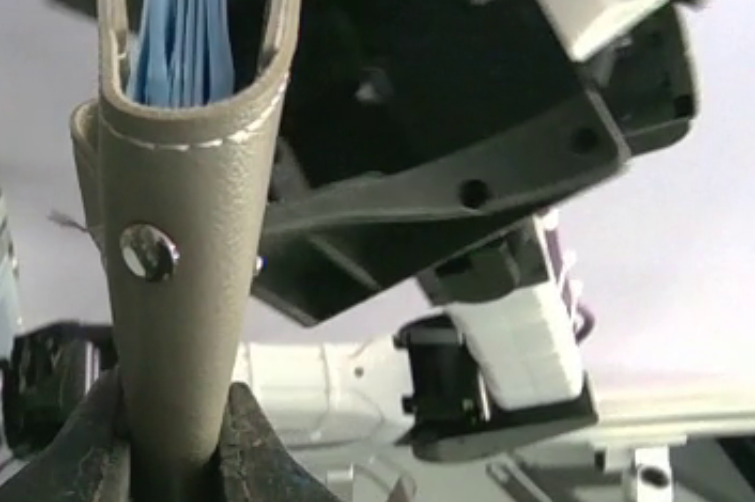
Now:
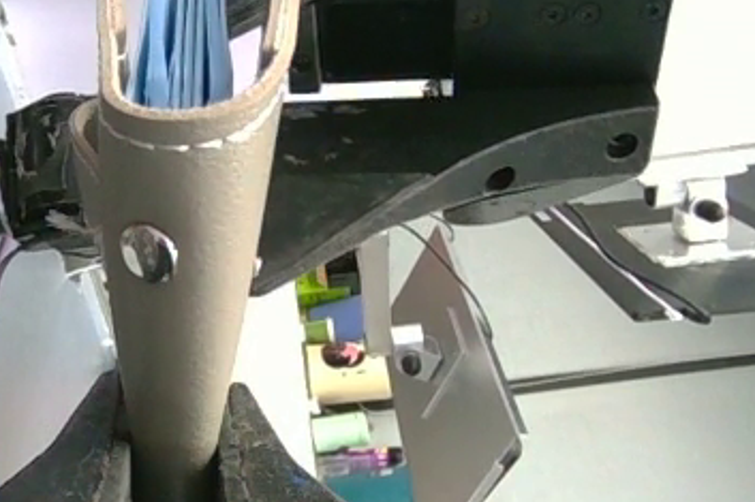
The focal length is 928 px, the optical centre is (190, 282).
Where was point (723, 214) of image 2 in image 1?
[668, 481]
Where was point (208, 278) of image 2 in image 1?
moved
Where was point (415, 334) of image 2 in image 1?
out of view
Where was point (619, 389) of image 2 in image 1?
out of view
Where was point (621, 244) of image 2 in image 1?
out of view
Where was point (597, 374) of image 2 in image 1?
out of view
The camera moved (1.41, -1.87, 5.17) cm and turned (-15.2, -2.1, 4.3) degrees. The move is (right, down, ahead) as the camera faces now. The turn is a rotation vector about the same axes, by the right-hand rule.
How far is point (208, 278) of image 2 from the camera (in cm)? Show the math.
Same point in image 1: it moved, so can't triangulate
Estimated depth ≈ 9.8 cm
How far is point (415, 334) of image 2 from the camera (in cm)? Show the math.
Same point in image 1: out of view, so can't triangulate
Estimated depth ≈ 108.5 cm
